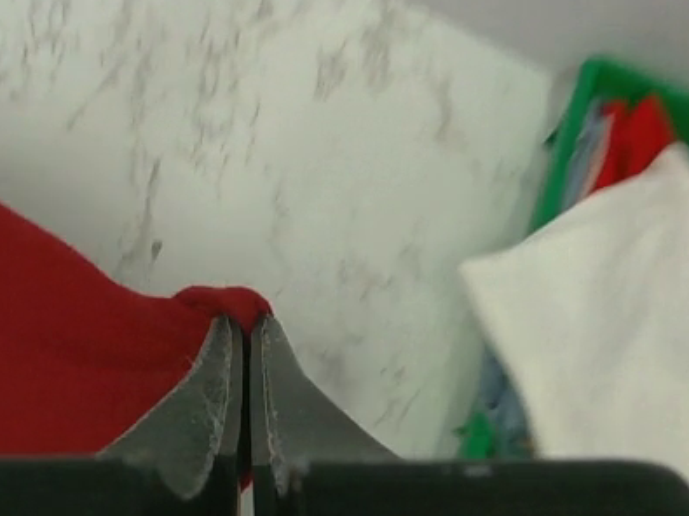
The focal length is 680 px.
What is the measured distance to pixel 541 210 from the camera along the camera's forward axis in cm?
49.5

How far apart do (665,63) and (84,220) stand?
46.2 centimetres

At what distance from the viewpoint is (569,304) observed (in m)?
0.435

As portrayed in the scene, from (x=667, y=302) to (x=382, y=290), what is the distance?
0.609 feet

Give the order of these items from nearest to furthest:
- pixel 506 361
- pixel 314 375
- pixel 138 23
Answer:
pixel 506 361 → pixel 314 375 → pixel 138 23

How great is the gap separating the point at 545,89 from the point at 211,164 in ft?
0.985

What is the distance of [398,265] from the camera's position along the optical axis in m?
0.517

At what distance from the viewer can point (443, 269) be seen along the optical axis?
1.720 feet

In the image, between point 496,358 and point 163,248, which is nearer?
point 496,358

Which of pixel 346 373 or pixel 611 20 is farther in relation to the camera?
pixel 611 20

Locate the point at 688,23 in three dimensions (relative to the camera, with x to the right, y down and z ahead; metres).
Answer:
(0.248, -0.171, 0.524)

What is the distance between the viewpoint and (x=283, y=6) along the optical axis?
1.921 ft

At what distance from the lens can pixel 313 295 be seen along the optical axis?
1.617 feet

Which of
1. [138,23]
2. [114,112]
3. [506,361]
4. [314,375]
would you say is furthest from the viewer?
[138,23]

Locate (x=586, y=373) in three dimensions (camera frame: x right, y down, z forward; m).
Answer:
(0.141, 0.068, 0.423)

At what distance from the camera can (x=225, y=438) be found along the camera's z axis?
3.31 inches

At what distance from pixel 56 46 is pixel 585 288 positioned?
0.431 m

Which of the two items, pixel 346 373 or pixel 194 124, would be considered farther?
pixel 194 124

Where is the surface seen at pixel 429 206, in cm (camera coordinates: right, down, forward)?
(6.5, -4.0, 54.2)

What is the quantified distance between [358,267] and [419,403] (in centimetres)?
10.6

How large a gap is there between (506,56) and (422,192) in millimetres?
166

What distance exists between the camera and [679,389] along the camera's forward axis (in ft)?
1.462

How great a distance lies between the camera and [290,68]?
0.562 metres
